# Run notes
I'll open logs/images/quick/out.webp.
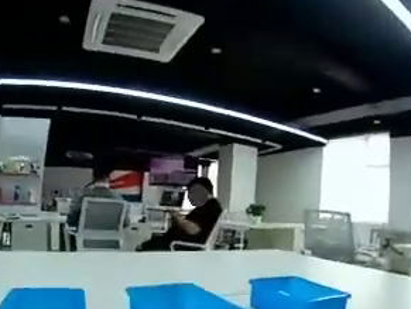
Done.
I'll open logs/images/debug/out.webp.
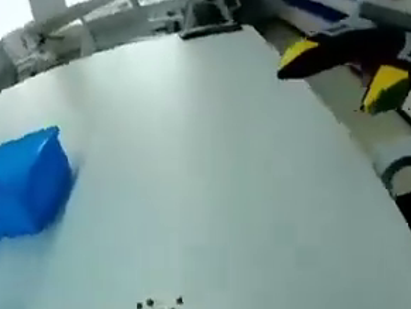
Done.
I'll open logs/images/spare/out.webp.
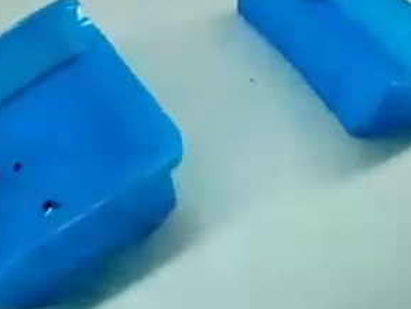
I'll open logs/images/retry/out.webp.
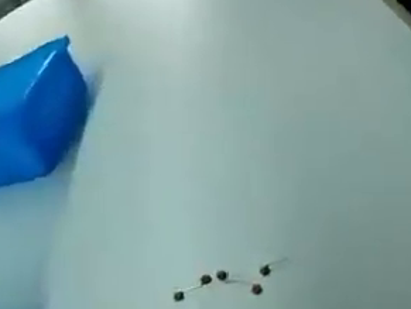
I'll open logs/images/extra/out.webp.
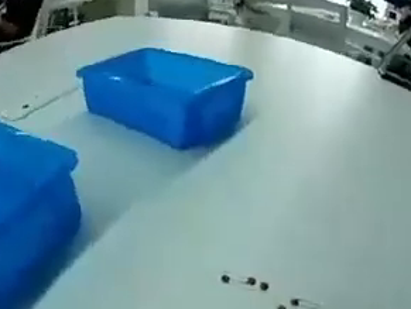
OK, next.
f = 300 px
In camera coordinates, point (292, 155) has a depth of 0.28 m.
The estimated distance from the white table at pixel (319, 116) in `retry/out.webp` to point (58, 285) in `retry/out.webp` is 0.20 m.
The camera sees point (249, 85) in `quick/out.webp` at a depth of 3.74 m.
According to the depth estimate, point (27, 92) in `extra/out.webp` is 0.40 m from the camera.
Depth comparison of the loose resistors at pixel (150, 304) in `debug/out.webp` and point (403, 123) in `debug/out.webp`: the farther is point (403, 123) in `debug/out.webp`.
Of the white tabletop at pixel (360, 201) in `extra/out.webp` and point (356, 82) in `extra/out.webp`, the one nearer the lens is the white tabletop at pixel (360, 201) in `extra/out.webp`.
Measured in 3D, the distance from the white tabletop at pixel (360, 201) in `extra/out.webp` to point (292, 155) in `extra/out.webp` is 0.08 m.
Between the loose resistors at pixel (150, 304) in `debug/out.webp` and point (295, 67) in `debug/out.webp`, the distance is 0.21 m.
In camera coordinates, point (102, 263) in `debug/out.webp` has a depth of 0.22 m.
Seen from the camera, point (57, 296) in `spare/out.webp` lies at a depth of 0.12 m.
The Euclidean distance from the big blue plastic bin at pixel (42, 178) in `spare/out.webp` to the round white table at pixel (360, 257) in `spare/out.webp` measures 0.18 m.
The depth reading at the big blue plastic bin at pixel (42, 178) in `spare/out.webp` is 0.15 m.
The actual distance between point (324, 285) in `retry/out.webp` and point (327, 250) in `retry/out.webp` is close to 0.02 m.
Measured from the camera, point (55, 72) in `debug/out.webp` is 0.75 m away.
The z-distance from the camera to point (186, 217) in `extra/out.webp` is 0.21 m.
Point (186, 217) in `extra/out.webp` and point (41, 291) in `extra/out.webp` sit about 0.11 m from each other.
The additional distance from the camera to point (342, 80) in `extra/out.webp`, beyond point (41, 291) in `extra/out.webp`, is 0.38 m.
